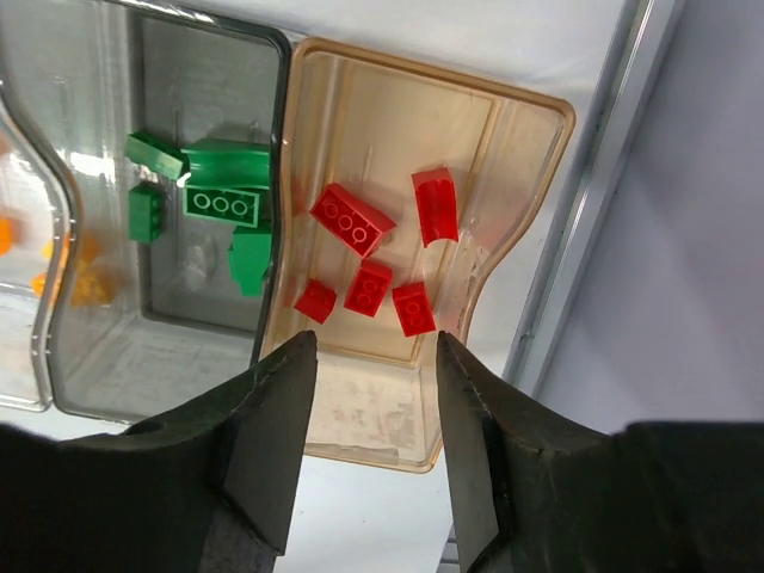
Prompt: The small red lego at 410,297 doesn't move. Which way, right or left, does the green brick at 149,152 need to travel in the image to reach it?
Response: right

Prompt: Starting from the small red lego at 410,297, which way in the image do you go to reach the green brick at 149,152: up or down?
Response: up

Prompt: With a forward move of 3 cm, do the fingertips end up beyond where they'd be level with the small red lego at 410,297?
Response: nope

